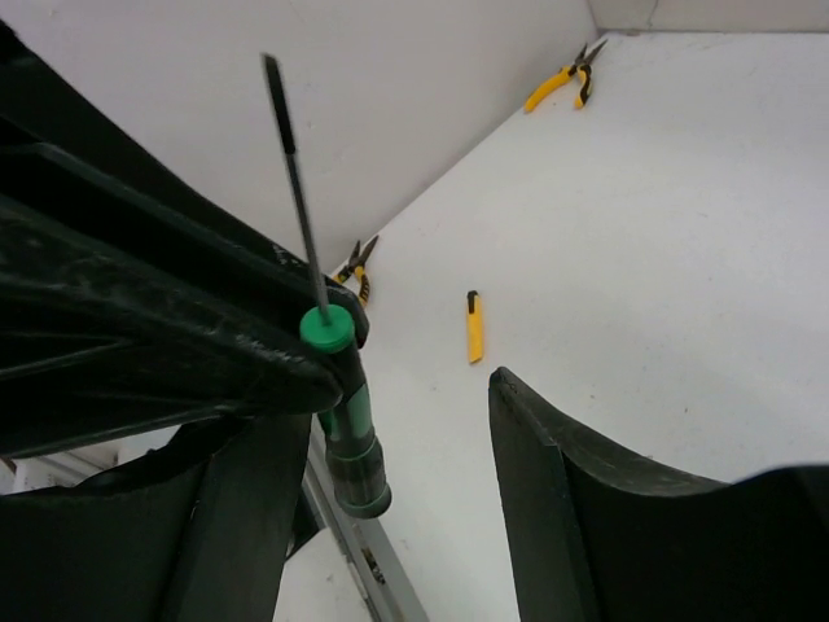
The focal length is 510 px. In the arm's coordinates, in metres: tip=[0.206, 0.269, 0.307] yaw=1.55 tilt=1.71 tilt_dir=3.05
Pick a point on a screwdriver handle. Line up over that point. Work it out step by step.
Screwdriver handle: at (347, 428)
Going straight down, the gripper lands: below the image
Gap right in the image ≈ -0.008 m
Gap up in the image ≈ -0.022 m (measured parallel to the ground, though from here the point appears above the landing spot)
Image right, in the arm's axes = (cos(yaw), sin(yaw)) = (cos(1.55), sin(1.55)) = (0.021, 1.000)
Image up, in the arm's axes = (-sin(yaw), cos(yaw)) = (-1.000, 0.021)
Move = gap right × image right + gap up × image up = -0.008 × (0.021, 1.000) + (-0.022) × (-1.000, 0.021) = (0.022, -0.008) m
Target = tip + move = (0.206, 0.269) + (0.022, -0.008) = (0.228, 0.261) m
Distance to move = √(0.022² + (-0.008)²) = 0.023 m
Lined up before moving (within 0.02 m)? 0.023 ≥ 0.02, so no
